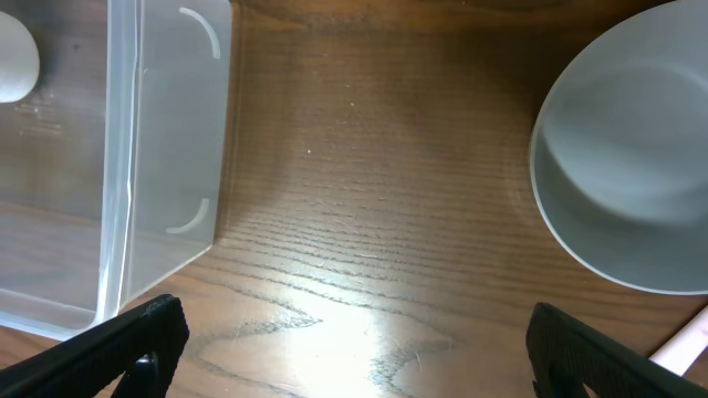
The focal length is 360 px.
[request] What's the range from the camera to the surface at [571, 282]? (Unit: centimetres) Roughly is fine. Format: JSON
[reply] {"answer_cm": 20}
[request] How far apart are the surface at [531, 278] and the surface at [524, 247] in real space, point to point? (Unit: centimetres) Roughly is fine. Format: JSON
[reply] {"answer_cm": 2}
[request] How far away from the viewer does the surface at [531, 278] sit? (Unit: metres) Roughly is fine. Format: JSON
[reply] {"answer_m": 0.21}
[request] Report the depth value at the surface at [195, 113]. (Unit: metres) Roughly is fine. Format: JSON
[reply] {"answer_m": 0.23}
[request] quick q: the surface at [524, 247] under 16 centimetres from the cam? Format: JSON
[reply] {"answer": false}
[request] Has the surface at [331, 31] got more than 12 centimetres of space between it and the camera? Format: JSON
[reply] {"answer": true}
